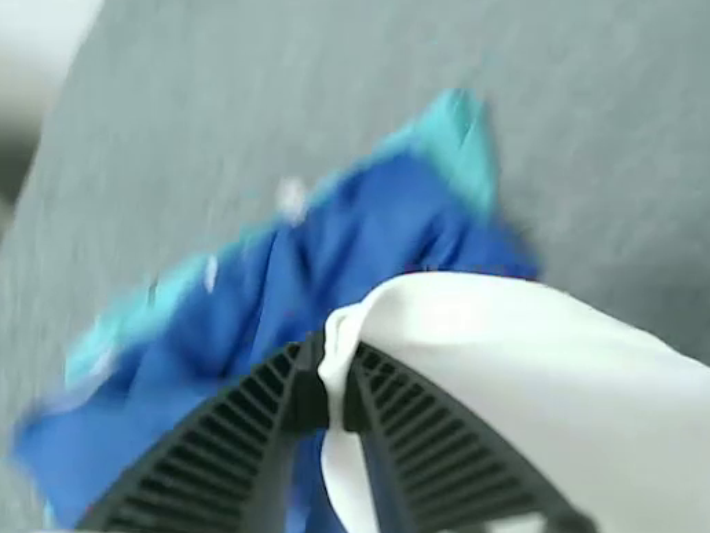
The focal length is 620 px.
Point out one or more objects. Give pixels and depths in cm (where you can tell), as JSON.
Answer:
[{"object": "blue shirt", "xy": [291, 285], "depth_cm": 26.3}, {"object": "white shirt", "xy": [551, 394]}]

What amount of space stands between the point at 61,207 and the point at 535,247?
35.4 cm

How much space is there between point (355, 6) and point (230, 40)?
103mm

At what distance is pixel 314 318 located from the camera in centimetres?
26.4

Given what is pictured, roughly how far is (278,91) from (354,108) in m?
0.07

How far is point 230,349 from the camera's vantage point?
0.870 feet

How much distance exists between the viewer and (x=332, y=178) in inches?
15.50

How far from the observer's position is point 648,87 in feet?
1.11

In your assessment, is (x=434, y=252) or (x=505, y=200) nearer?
(x=434, y=252)

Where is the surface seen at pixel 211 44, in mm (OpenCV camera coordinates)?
(-112, -173, 482)

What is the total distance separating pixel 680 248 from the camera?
0.30m

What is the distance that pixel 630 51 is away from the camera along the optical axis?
1.149 feet

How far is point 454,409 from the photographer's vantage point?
102mm

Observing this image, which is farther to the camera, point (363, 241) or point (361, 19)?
point (361, 19)

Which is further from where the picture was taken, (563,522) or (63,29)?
(63,29)

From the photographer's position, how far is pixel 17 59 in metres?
0.71

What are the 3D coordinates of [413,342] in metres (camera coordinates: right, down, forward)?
(0.014, 0.018, 0.151)

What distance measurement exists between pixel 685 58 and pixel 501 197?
126mm
